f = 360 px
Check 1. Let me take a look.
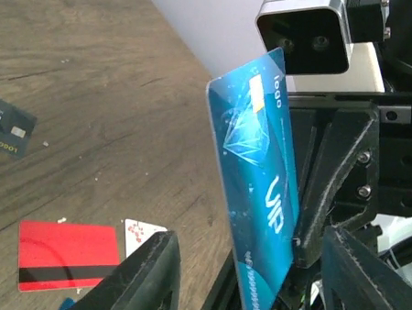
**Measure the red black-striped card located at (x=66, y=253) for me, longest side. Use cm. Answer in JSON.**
{"answer_cm": 8.6}

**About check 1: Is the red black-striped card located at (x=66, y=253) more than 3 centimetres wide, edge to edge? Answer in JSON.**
{"answer": true}

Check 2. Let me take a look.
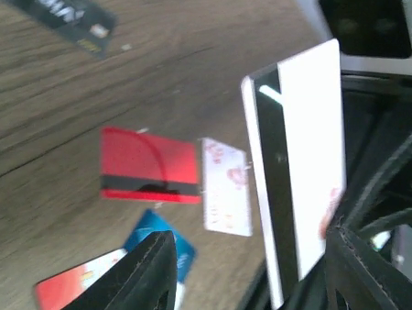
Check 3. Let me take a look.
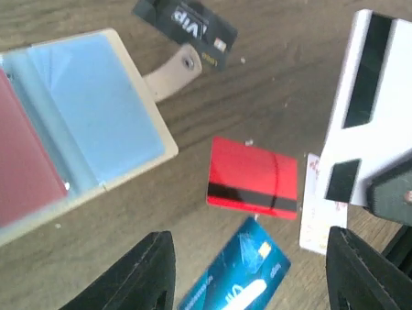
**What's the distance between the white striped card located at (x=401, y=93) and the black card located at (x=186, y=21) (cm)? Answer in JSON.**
{"answer_cm": 21.2}

